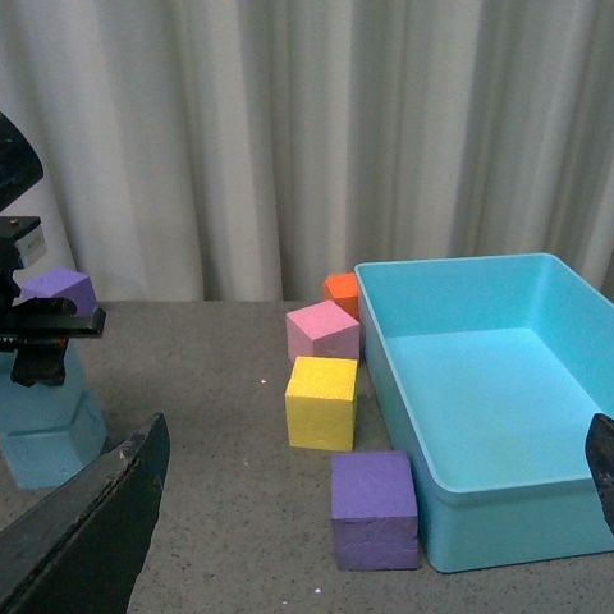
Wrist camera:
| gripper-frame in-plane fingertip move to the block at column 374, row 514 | 24 millimetres right, then 217 millimetres down |
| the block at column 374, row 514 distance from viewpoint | 339 millimetres |
